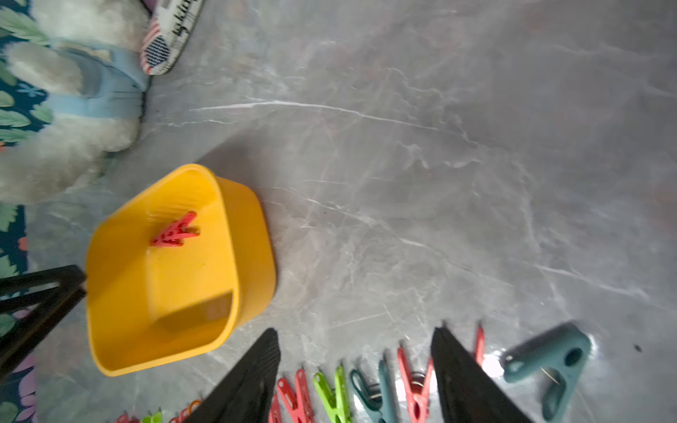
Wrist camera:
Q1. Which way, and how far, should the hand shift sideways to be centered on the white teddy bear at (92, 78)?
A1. 328 millimeters left.

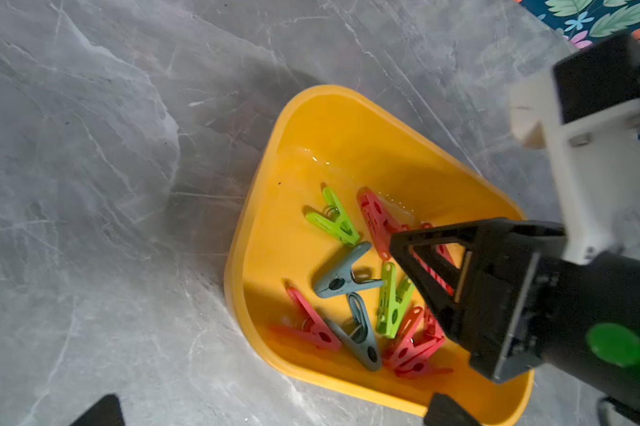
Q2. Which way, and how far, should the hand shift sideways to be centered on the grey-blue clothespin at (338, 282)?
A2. 43 millimeters right.

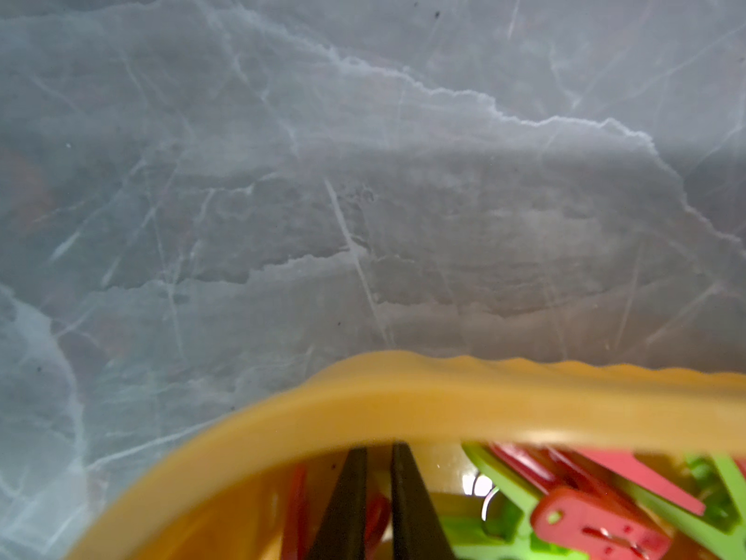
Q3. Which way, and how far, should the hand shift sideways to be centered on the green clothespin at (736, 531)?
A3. 97 millimeters right.

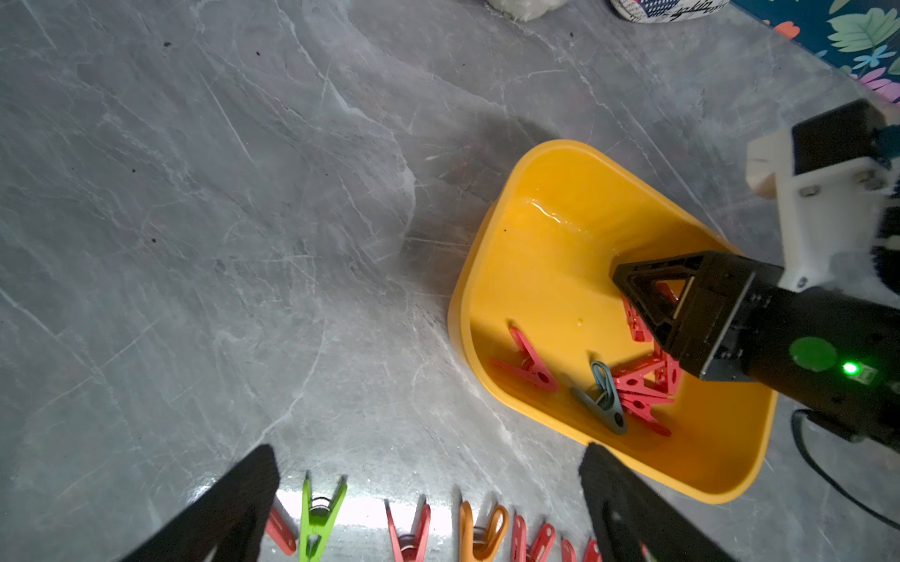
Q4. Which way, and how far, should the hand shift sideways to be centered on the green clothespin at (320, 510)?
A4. 74 millimeters left.

